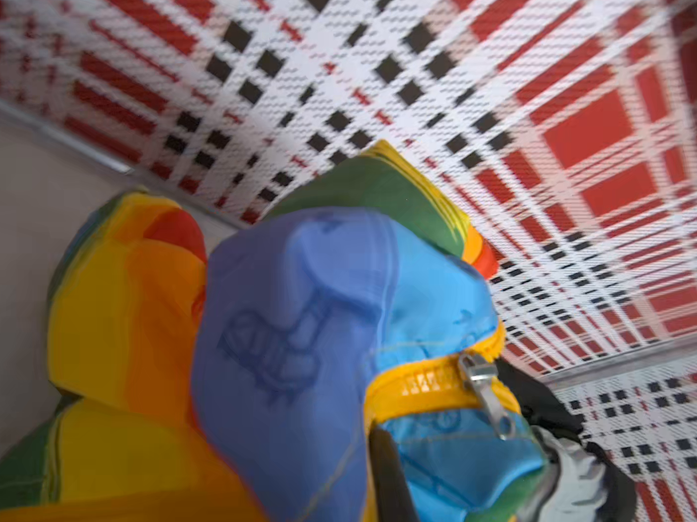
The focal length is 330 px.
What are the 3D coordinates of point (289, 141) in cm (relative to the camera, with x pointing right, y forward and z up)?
(-6.3, 36.0, 12.0)

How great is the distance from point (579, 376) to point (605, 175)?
2.123ft

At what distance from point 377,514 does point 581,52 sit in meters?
0.363

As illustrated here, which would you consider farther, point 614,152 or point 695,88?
point 614,152

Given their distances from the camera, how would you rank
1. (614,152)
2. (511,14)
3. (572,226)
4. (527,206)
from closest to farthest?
(511,14)
(614,152)
(527,206)
(572,226)

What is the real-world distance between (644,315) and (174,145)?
2.811 feet

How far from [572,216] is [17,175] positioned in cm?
59.9

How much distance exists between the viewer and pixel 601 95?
0.313 meters

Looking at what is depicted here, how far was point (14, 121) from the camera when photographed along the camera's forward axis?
0.303 m

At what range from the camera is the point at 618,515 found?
46.7 centimetres

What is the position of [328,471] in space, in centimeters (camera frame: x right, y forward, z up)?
(-0.4, 6.5, -3.8)

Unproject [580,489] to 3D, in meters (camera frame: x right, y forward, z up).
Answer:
(0.319, 0.449, -0.293)

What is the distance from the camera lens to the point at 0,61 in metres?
0.290

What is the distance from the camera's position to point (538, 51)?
11.14 inches

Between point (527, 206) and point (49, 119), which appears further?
point (527, 206)

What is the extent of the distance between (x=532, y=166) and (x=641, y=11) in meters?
0.151

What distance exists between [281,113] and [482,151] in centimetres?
22.0

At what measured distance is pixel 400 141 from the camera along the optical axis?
0.359 metres

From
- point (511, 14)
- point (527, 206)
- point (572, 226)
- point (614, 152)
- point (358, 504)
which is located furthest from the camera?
point (572, 226)

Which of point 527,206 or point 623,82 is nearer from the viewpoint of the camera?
point 623,82

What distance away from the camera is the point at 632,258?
0.514m

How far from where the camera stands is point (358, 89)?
0.314 m

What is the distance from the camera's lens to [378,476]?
0.068 meters
